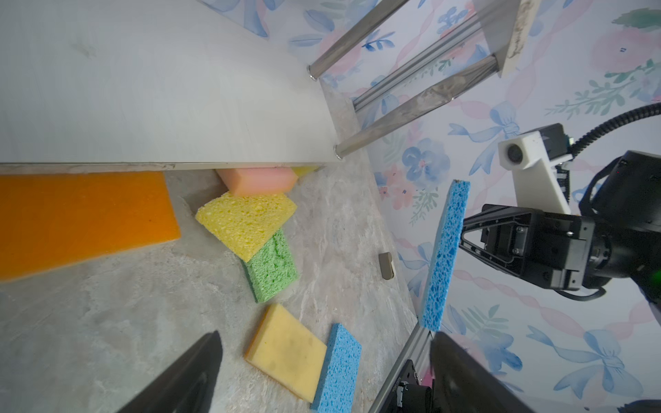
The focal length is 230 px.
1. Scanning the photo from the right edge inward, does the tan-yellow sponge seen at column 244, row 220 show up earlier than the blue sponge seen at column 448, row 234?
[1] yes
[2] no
2
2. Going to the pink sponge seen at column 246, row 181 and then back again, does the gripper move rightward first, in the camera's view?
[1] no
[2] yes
1
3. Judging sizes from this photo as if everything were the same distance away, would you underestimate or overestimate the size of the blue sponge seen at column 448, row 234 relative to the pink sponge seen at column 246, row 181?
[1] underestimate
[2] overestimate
2
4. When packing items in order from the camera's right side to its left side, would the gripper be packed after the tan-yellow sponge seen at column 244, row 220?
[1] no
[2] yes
1
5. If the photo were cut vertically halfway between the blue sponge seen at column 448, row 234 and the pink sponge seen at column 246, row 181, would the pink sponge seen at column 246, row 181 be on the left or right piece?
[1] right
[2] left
2
